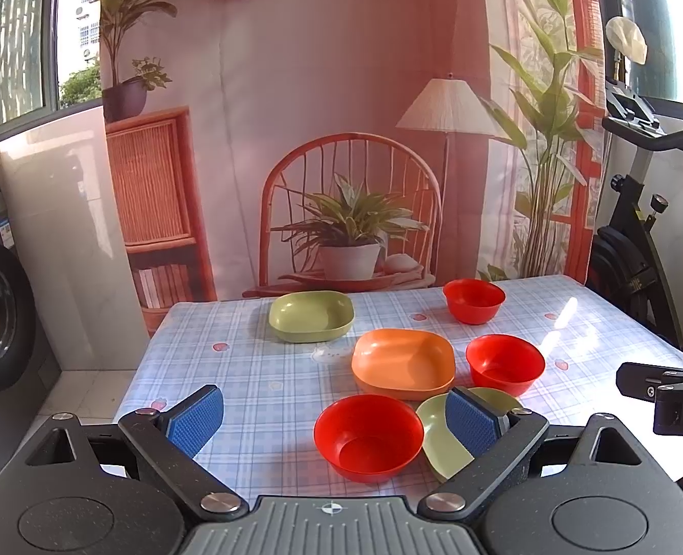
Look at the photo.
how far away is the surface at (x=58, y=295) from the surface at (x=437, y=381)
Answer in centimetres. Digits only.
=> 140.5
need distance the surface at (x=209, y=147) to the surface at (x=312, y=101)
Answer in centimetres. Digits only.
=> 23.4
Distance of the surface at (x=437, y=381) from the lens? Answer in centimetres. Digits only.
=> 51.8
